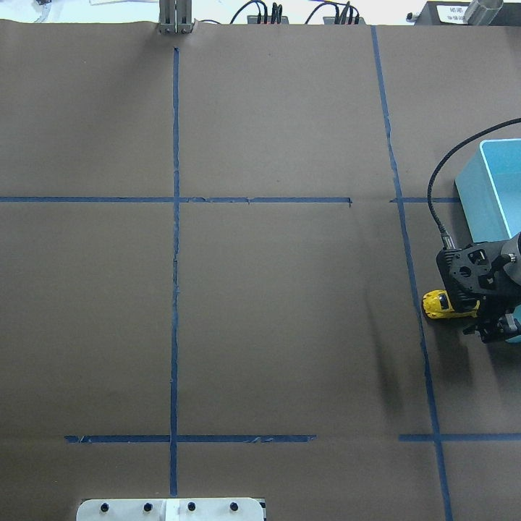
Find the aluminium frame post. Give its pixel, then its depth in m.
(175, 16), 0.993 m
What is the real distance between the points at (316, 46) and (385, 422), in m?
0.724
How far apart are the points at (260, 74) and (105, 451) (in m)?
0.742
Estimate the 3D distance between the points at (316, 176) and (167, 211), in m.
0.277
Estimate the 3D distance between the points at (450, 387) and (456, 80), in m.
0.596
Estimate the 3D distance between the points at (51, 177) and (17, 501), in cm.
52.9
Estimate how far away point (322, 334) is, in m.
0.817
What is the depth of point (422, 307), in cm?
82.3
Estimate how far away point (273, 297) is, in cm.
83.5
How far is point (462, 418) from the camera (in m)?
0.769
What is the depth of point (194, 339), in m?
0.811
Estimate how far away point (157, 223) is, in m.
0.885
